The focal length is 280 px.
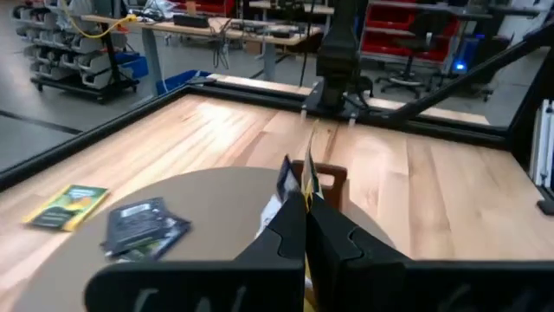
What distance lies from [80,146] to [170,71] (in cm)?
306.8

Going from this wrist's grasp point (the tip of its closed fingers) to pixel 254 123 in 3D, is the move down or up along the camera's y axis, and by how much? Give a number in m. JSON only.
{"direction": "up", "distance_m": 0.092}

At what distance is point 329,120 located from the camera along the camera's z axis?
24.49 inches

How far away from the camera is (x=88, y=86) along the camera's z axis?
2.640 m

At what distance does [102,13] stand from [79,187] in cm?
251.2

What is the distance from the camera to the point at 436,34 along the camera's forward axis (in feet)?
10.370

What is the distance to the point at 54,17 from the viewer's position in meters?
2.385

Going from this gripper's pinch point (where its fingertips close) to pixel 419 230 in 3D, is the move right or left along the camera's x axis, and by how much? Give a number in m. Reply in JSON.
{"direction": "right", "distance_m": 0.167}

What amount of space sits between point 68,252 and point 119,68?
313.4 cm

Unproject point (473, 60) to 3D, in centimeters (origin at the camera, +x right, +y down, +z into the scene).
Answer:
(226.6, -114.3, 322.7)

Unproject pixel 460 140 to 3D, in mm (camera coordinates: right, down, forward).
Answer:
(367, -36, 561)

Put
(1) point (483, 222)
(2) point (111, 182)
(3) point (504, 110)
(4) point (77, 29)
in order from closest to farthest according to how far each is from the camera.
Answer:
(1) point (483, 222), (2) point (111, 182), (4) point (77, 29), (3) point (504, 110)

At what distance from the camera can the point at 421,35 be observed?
10.602 feet

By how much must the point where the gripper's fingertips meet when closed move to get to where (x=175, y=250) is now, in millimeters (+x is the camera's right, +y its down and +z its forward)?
(-123, 82, 194)

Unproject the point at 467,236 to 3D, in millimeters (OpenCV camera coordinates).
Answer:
(235, 97, 348)

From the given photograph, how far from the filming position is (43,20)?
2405 mm

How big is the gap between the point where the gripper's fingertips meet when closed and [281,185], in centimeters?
19.1

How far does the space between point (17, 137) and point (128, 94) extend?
105.5 cm

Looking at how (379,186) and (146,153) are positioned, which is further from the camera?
(146,153)

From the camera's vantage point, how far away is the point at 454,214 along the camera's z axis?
38.0 cm

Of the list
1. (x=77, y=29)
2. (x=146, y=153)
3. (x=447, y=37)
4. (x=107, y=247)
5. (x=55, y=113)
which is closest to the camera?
(x=107, y=247)

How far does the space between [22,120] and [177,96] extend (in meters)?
2.525

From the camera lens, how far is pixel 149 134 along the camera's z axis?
525mm

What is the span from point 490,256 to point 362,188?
0.170m

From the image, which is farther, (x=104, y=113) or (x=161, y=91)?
(x=161, y=91)

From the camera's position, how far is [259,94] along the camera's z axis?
710 millimetres
